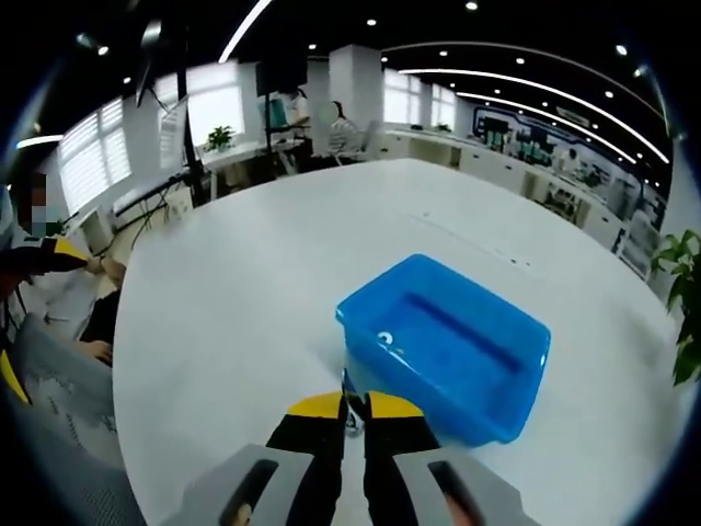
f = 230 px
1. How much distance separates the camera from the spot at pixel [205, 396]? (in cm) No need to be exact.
16 cm
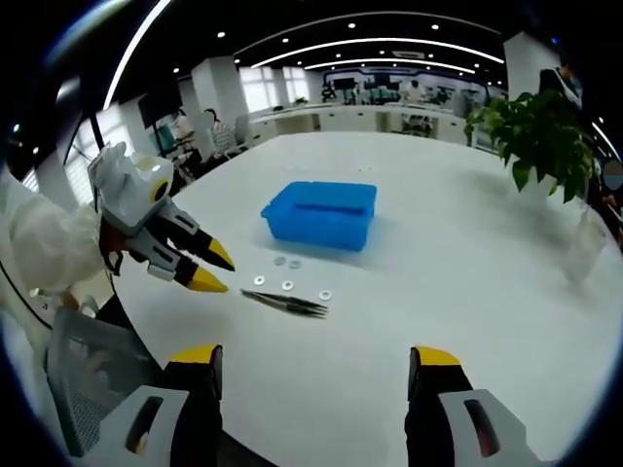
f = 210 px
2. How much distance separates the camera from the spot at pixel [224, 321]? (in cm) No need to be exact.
24 cm
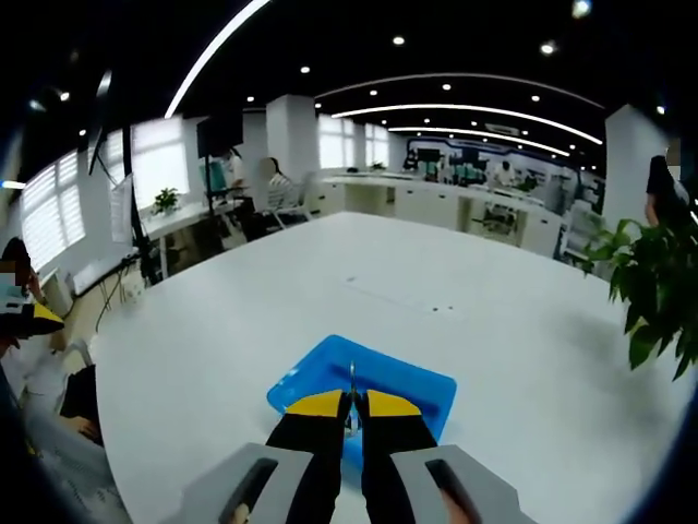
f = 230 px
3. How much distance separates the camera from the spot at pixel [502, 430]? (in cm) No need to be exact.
19 cm
